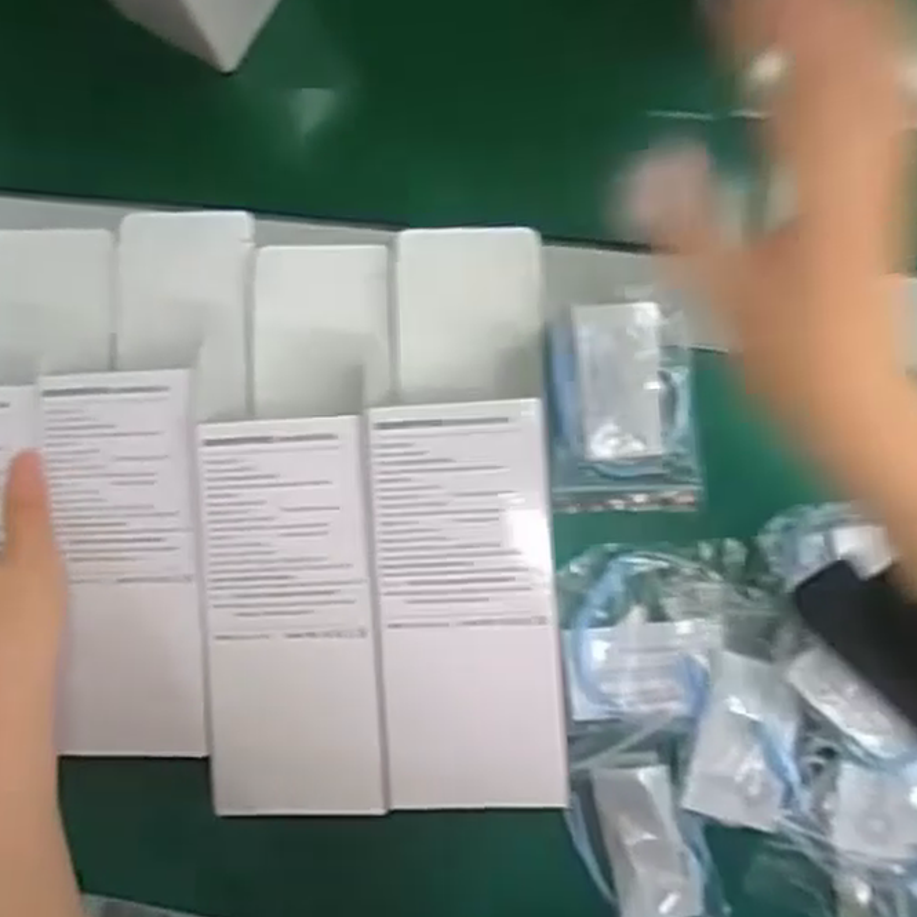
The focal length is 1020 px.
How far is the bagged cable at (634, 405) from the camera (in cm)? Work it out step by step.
Endpoints: (625, 299), (625, 512)
True span ≈ 9.7 cm
Apparent span = 512 - 299 = 213 px
Depth = focal length × true span / apparent span = 1020 × 9.7 / 213 = 46.5 cm
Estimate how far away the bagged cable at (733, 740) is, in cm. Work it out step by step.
Endpoints: (768, 662), (727, 825)
True span ≈ 7.3 cm
Apparent span = √((768 - 727)² + (825 - 662)²) = 168 px
Depth = focal length × true span / apparent span = 1020 × 7.3 / 168 = 44.3 cm
